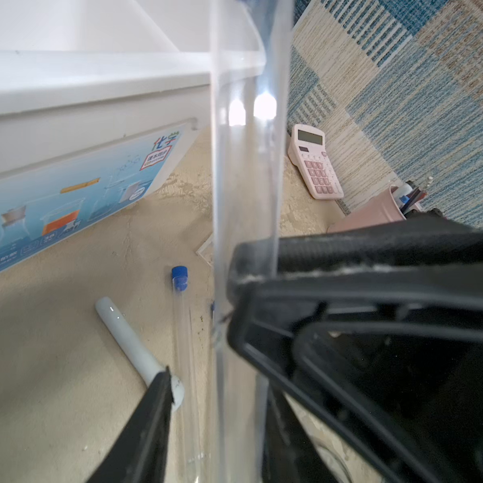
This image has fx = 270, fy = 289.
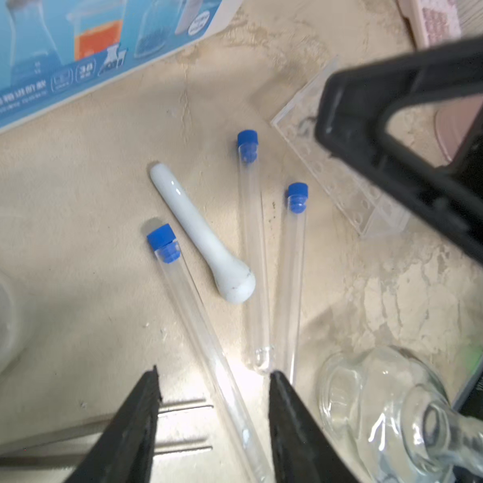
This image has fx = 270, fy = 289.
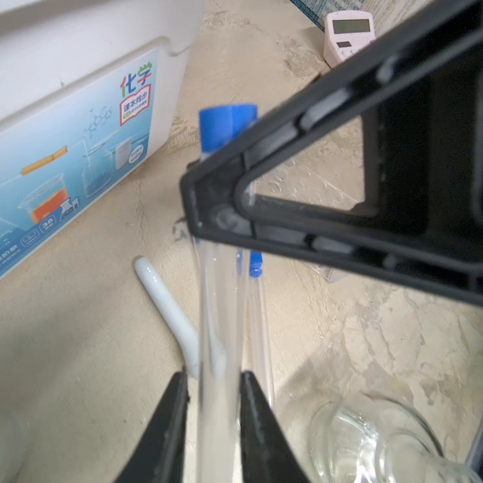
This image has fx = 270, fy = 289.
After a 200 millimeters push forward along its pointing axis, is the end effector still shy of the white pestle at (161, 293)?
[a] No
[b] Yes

a

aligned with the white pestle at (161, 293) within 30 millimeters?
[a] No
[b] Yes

a

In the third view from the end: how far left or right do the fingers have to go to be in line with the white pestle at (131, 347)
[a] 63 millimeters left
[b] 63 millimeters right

a

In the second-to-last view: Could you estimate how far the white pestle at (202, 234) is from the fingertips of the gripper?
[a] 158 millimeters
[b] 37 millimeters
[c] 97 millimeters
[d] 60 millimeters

c

